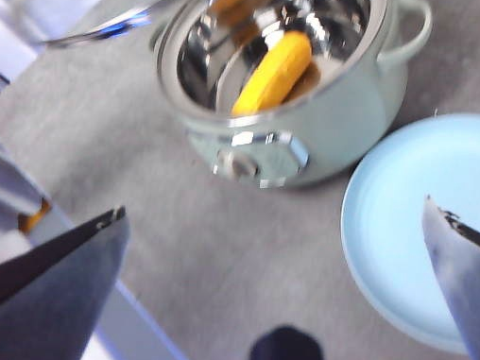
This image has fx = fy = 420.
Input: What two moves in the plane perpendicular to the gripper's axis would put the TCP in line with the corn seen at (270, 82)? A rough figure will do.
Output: left: 1 centimetre, down: 4 centimetres
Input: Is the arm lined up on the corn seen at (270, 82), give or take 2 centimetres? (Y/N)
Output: N
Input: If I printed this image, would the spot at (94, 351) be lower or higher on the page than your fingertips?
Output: lower
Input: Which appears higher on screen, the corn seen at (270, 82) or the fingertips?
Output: the corn seen at (270, 82)
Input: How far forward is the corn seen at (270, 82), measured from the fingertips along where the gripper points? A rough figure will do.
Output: around 32 centimetres
